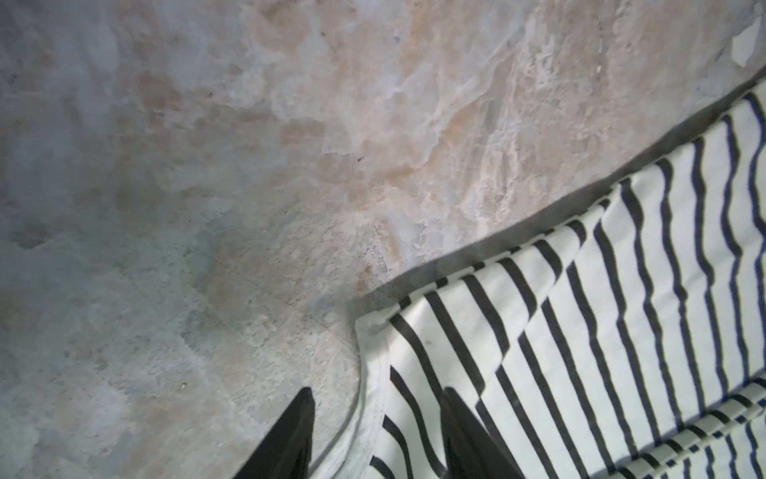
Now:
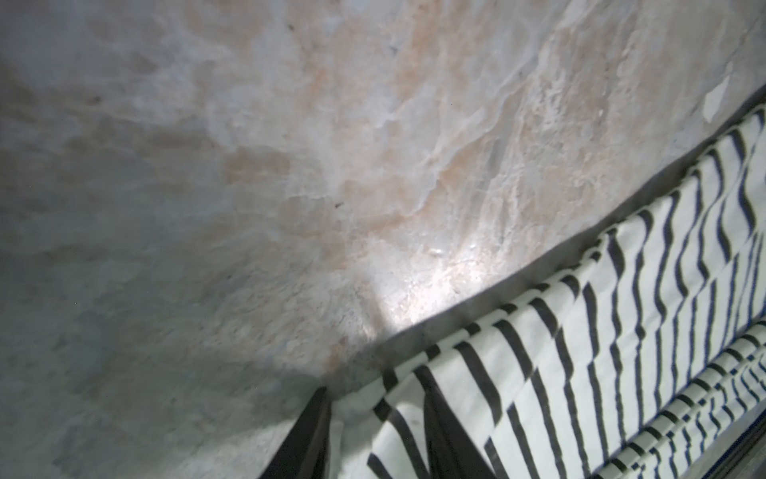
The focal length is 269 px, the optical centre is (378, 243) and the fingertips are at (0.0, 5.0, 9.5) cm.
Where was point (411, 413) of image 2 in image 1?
[425, 333]
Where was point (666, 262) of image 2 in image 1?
[703, 215]
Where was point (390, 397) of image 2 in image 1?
[404, 313]
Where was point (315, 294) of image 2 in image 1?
[345, 229]
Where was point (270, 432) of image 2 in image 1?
[315, 339]
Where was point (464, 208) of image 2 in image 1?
[465, 161]
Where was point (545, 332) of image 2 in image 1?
[547, 269]
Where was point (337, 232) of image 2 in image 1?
[360, 180]
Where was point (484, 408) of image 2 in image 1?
[487, 330]
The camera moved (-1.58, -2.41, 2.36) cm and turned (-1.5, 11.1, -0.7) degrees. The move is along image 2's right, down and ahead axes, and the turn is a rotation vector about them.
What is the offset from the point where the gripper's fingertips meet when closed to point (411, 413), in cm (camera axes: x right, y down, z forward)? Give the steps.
In image 1: (425, 333)
Lens distortion: small
With the camera's turn undone = (425, 333) rotated by (1.5, -11.1, 0.7) degrees = (371, 324)
Parallax in y = 324 − 413 = -89 px
Pixels from centre = 324 − 243 = 81 px
Depth = (focal length × move down − pixels from centre × move ahead) ÷ parallax = (269 × (-2.41) − 81 × 2.36) ÷ (-89) = (-648.29 − 191.16) ÷ (-89) = -839.45 ÷ (-89) = 9.4 cm
Right of the camera ≈ 1.2 cm
Down from the camera ≈ 5.6 cm
Offset = (right, down, depth) − fingertips = (1.2, 5.6, 9.4) − (0.0, 5.0, 9.5) = (1.2, 0.6, -0.1) cm
Is that point where the fingertips would close? yes
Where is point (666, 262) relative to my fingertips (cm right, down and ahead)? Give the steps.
In image 1: (703, 215)
Lens distortion: small
With the camera's turn undone = (703, 215) rotated by (1.5, -11.1, 0.7) degrees = (599, 216)
Parallax in x = 599 − 666 = -67 px
Pixels from centre = 599 − 378 = 221 px
Depth = (focal length × move right − pixels from centre × move ahead) ÷ parallax = (269 × (-1.58) − 221 × 2.36) ÷ (-67) = (-425.02 − 521.56) ÷ (-67) = -946.58 ÷ (-67) = 14.1 cm
Right of the camera = (x − centre x) × depth ÷ focal length = (666 − 378) × 14.1 ÷ 269 = 15.1 cm
Down from the camera = (y − centre y) × depth ÷ focal length = (262 − 243) × 14.1 ÷ 269 = 1.0 cm
Offset = (right, down, depth) − fingertips = (15.1, 1.0, 14.1) − (0.0, 5.0, 9.5) = (15.1, -4.0, 4.6) cm
Is that point where the fingertips would close? no
